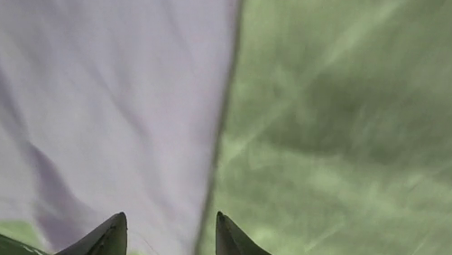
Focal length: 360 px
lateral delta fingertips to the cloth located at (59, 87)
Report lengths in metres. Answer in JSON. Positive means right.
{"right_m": -0.062}
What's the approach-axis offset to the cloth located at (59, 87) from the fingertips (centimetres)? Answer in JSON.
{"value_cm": 8.1}
